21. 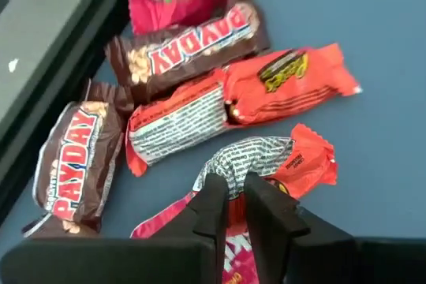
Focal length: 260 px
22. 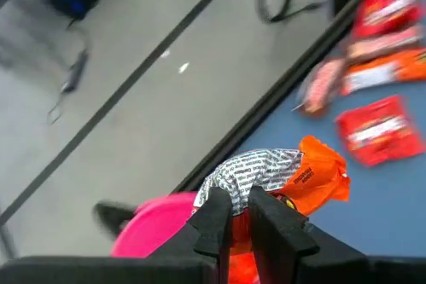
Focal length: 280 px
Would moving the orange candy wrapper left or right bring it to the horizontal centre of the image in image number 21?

left

